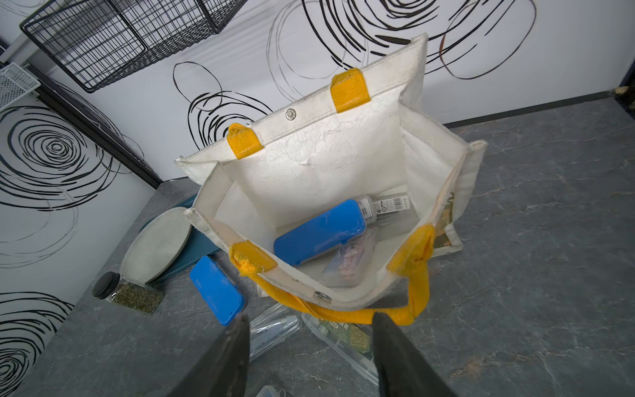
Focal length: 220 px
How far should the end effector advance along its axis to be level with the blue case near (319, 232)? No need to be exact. Around 8 inches
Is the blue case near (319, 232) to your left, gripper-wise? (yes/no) No
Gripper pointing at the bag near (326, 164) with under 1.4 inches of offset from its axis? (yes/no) Yes
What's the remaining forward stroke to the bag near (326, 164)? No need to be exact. Around 9 inches
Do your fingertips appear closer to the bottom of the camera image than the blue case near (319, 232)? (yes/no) Yes
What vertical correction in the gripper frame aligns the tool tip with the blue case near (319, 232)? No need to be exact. 4 inches down
